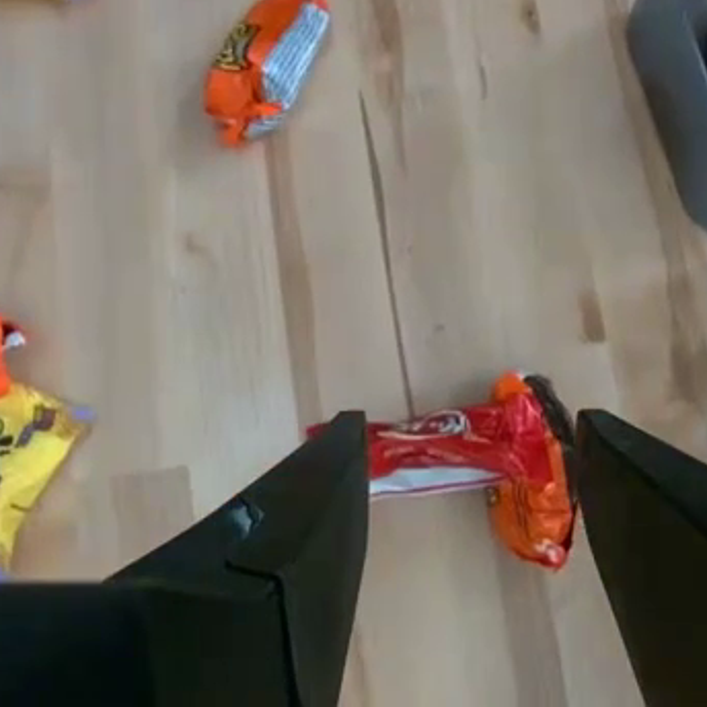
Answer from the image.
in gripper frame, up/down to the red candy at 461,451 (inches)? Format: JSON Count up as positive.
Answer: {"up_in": -3}
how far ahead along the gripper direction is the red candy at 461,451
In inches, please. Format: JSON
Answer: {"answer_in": 5}
